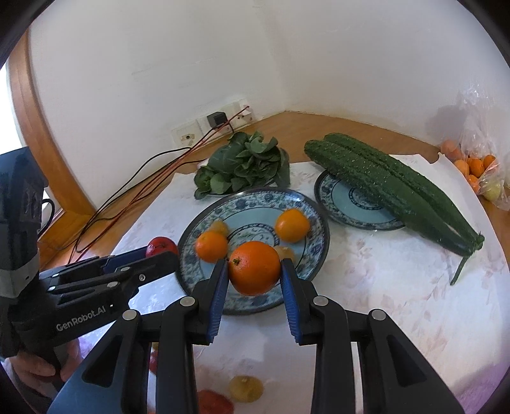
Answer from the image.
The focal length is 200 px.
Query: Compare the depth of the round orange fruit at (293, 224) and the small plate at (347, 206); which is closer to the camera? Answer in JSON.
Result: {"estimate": "round orange fruit"}
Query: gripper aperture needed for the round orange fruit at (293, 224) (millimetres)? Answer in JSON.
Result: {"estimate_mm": 33}
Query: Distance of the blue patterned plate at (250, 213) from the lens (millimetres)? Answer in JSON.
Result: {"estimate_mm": 257}
